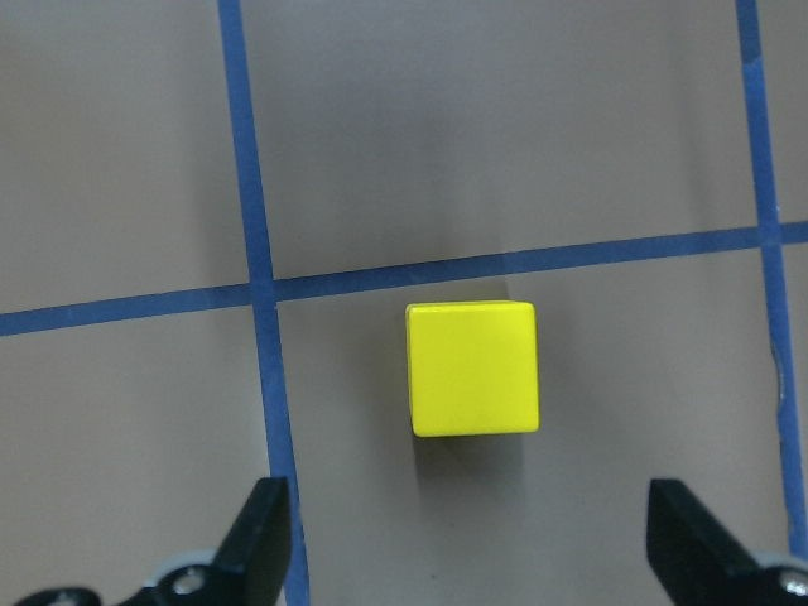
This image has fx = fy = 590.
Edge to edge, how wide is the block in mm?
Answer:
50 mm
